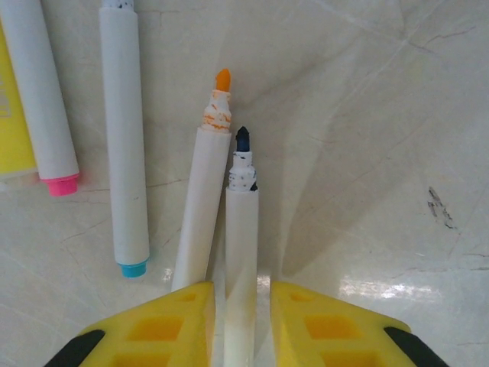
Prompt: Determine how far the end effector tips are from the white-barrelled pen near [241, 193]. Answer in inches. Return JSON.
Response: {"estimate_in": 1.4}

